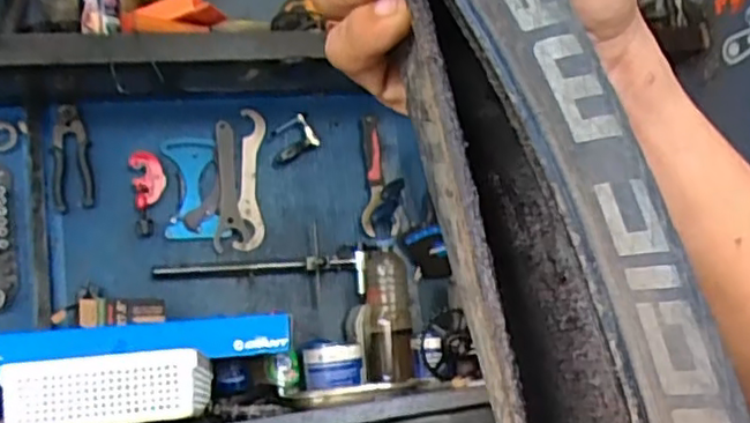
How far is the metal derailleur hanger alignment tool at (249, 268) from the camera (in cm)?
139.1
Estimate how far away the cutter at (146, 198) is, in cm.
135.1
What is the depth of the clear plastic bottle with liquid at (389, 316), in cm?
137.1
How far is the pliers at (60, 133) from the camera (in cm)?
133.3
